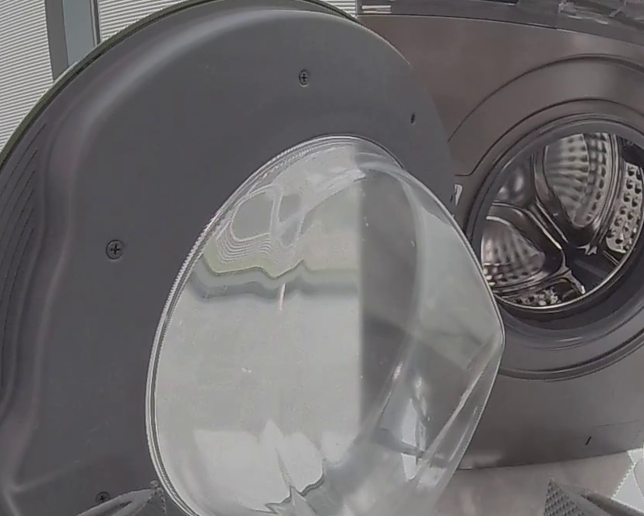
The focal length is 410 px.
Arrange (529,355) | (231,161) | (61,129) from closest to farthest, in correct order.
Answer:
1. (61,129)
2. (231,161)
3. (529,355)

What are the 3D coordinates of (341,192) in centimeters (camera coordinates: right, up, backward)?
(1.1, 3.9, -24.2)

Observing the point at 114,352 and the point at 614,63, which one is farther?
the point at 614,63

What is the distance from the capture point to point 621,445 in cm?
62.1

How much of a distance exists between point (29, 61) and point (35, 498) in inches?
51.62

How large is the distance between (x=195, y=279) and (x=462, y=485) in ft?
2.251

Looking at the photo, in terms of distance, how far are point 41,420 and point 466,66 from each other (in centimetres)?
46.0

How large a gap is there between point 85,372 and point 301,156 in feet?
0.500

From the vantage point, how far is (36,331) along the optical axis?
133 mm

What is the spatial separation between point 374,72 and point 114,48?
16.3cm

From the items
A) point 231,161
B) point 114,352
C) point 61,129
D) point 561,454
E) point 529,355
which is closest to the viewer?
point 61,129

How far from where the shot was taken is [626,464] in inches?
24.43

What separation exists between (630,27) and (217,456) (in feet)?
1.867

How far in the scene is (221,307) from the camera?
0.200 metres

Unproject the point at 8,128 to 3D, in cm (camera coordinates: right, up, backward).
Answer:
(-99.3, 42.4, -107.9)

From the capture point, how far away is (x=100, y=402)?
0.157 m

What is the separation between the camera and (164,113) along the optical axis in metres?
0.154

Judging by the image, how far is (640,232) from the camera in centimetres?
52.1

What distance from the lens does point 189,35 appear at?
6.29 inches

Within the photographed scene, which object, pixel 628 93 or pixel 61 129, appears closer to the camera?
pixel 61 129

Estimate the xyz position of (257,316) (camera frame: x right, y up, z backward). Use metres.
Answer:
(-0.035, -0.032, -0.217)

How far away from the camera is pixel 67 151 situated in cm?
13.4

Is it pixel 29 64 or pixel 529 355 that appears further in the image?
pixel 29 64
